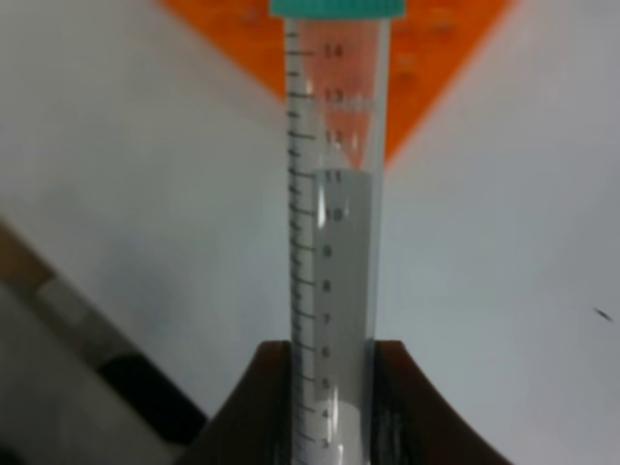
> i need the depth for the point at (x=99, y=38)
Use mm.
436
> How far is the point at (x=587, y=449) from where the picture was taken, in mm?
356
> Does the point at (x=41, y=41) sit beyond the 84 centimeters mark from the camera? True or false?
False.
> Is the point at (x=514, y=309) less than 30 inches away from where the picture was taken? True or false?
True.
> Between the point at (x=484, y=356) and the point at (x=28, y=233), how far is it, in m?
0.328
